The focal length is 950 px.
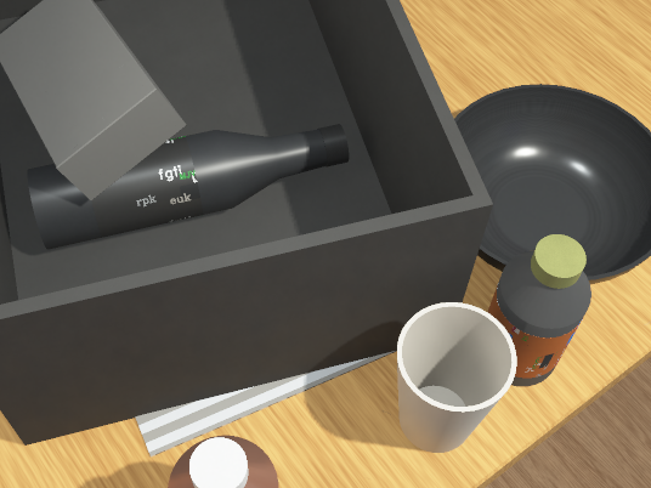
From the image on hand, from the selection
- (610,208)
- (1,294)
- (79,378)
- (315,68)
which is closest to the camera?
(79,378)

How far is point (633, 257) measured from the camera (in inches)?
26.76

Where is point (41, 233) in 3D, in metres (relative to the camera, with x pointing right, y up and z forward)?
(-0.199, 0.007, 0.663)

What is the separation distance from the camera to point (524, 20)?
2.762ft

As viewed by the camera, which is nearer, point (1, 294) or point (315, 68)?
point (1, 294)

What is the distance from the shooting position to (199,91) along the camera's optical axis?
786 millimetres

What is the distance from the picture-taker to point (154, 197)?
0.672 m

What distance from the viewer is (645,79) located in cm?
80.9

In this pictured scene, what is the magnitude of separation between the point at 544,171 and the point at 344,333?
23.5 centimetres

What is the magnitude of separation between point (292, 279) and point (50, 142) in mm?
210

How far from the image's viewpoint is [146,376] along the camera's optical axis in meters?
0.592

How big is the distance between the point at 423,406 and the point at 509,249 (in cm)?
19.7

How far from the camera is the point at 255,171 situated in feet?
2.269

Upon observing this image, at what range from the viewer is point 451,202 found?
533 millimetres

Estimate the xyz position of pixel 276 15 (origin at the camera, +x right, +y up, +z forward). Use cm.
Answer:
(-4.3, 20.1, 83.4)

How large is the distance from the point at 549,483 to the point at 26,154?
941 millimetres
